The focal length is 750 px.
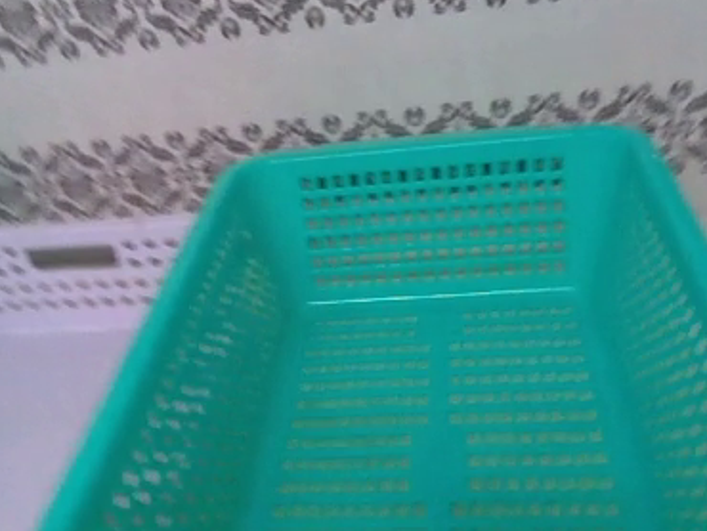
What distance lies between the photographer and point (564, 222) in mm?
486

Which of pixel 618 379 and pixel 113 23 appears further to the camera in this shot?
pixel 113 23

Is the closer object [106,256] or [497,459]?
[497,459]

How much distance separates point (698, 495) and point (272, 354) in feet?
0.800

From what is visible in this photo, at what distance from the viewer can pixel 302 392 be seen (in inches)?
17.57

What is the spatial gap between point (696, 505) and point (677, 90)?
30.4 centimetres

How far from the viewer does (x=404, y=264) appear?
1.643 ft

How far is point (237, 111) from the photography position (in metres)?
0.541

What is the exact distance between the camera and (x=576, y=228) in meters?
0.486

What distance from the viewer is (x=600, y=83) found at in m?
0.508

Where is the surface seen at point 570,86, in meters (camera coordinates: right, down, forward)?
(0.147, -0.121, 0.511)

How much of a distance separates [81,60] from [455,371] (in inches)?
13.38

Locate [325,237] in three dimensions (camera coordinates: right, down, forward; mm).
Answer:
(-18, -18, 492)

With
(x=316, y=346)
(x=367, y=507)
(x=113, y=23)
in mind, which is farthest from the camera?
(x=113, y=23)

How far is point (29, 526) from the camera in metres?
0.391

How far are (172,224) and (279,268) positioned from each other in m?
0.075

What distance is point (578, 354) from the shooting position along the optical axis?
439 millimetres
